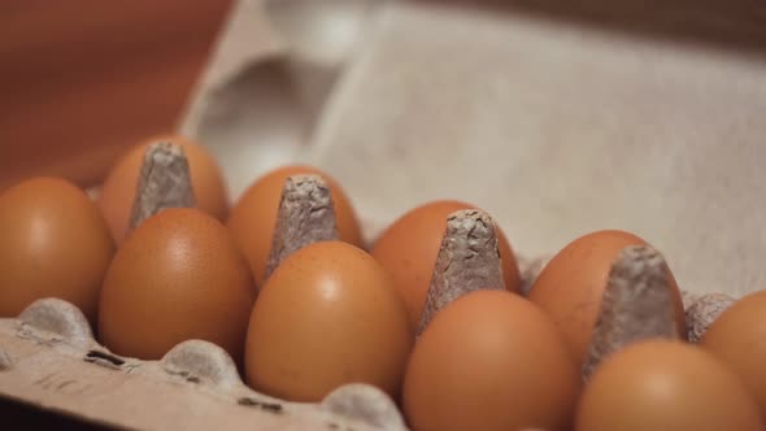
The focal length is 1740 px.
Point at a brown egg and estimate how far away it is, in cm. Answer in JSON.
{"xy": [327, 326], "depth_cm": 45.7}
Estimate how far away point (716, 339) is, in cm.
46.0
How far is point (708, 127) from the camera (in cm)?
59.5
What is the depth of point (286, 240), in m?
0.504
